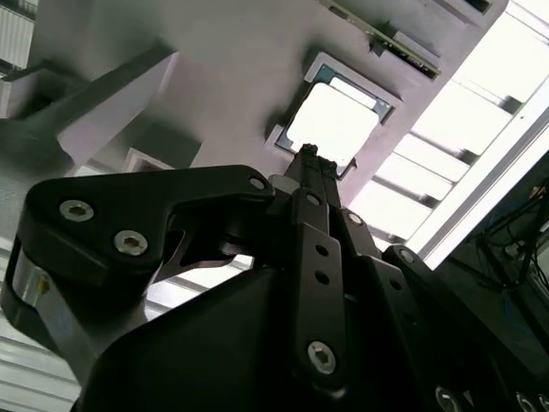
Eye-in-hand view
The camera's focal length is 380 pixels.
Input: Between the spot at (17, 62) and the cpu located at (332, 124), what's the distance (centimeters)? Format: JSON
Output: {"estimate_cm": 19.3}
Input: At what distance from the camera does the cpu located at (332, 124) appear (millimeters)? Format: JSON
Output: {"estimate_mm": 214}
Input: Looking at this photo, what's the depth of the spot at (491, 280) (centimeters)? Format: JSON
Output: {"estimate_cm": 101.1}
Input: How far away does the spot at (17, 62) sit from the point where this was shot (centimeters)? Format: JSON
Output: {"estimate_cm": 22.6}
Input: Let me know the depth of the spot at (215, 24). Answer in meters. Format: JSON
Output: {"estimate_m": 0.203}
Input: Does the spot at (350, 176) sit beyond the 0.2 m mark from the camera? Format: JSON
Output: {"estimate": true}
